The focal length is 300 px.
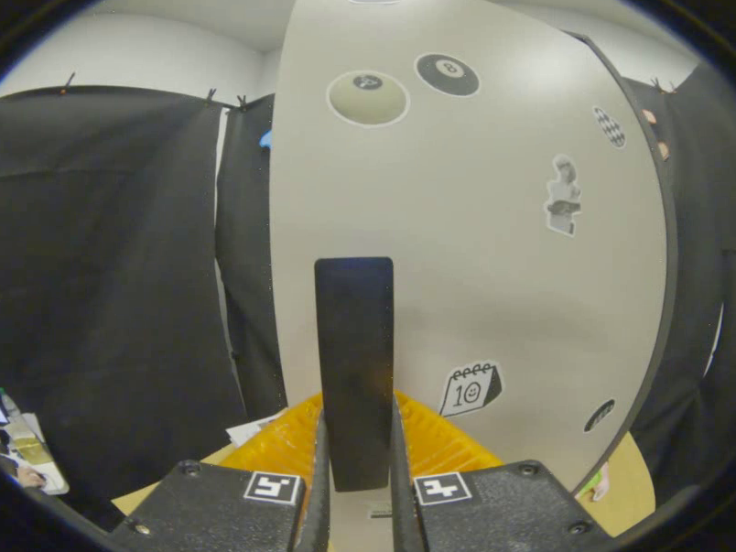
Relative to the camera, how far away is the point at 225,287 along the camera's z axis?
3.399ft

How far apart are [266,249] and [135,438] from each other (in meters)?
0.95

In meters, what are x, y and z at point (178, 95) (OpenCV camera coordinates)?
(-0.715, -0.813, 0.767)

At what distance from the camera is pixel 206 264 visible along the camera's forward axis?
0.97m

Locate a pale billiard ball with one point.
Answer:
[367, 98]

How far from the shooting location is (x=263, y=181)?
979mm

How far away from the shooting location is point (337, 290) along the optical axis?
0.398 ft

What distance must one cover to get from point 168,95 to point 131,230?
62.0 centimetres

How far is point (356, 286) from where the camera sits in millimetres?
122

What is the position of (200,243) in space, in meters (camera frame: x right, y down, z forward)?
(-0.597, -0.142, 0.955)

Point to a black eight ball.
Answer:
[447,74]

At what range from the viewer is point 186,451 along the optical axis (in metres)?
0.81

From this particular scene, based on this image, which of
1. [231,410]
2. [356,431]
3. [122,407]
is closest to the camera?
[356,431]

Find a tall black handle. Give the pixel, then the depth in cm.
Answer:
(354,360), 12.3 cm

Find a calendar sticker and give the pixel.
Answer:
[470,389]

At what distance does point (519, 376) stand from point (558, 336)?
43 mm

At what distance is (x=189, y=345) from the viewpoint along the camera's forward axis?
2.937 feet

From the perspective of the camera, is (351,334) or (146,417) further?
(146,417)

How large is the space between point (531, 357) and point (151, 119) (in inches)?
48.96

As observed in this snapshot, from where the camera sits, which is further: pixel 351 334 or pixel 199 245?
pixel 199 245

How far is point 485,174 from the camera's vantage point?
0.16 metres
